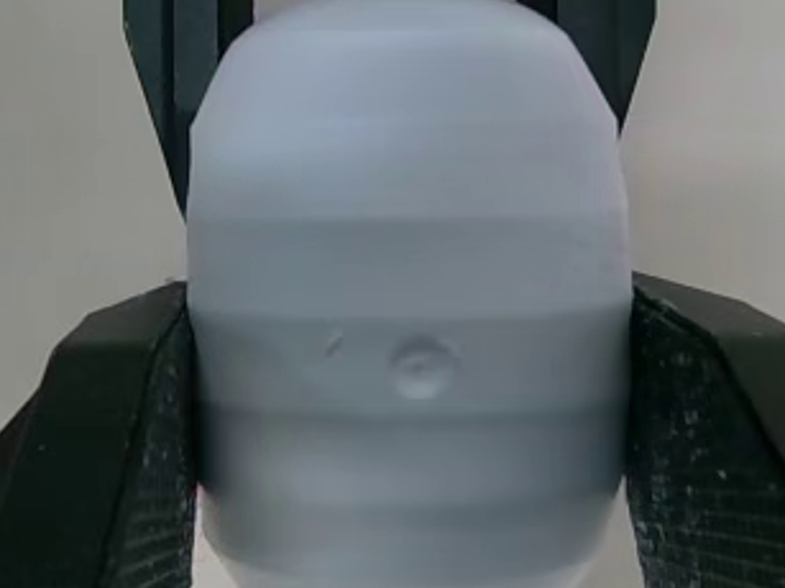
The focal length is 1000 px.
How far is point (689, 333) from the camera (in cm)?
7.9
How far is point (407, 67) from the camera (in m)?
0.09
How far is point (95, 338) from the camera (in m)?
0.08
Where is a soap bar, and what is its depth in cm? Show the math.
Location: (412, 267)
Edges: (193, 322), (627, 308)
Span in pixels = sqrt((627 - 193)**2 + (322 - 308)**2) = 434 px
Physical span ~ 3.9 cm
Depth = focal length * physical span / span in pixels = 1000 * 3.9 / 434 = 9.0 cm
